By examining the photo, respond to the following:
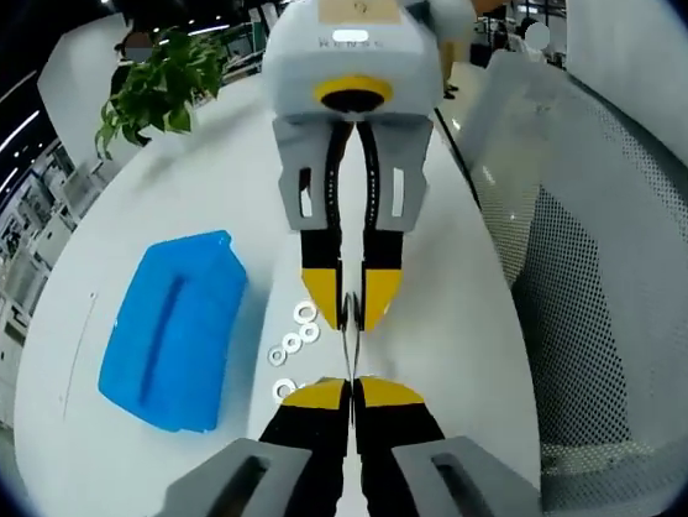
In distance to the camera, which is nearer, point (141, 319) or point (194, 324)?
point (194, 324)

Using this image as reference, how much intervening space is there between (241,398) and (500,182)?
339mm

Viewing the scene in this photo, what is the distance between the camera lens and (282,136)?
125 millimetres

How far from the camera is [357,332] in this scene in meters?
0.187

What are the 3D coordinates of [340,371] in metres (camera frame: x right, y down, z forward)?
(-0.003, 0.079, 0.171)

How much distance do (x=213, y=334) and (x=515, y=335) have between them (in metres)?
0.230

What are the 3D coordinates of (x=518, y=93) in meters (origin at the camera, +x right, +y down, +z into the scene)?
(0.194, -0.187, 0.200)

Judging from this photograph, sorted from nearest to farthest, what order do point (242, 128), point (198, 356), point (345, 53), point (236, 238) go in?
point (345, 53) < point (198, 356) < point (236, 238) < point (242, 128)

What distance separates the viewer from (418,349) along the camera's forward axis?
0.556ft

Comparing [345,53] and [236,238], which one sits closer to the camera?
[345,53]

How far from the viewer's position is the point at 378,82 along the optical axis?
2.70 inches

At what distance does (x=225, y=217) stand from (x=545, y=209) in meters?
0.369

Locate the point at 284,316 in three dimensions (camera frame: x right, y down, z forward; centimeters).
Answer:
(-4.9, 4.7, 20.8)

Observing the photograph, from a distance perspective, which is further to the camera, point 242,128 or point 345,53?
point 242,128

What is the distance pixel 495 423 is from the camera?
12.3 cm

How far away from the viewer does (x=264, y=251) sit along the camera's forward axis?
0.259 metres

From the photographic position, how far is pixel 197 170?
452mm

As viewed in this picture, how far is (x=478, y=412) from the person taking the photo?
13.1 cm

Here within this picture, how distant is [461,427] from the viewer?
12.8 centimetres

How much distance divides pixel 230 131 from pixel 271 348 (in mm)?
583

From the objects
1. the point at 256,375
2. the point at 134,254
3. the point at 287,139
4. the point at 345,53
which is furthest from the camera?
the point at 134,254

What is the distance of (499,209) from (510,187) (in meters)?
0.030

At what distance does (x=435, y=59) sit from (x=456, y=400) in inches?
7.09
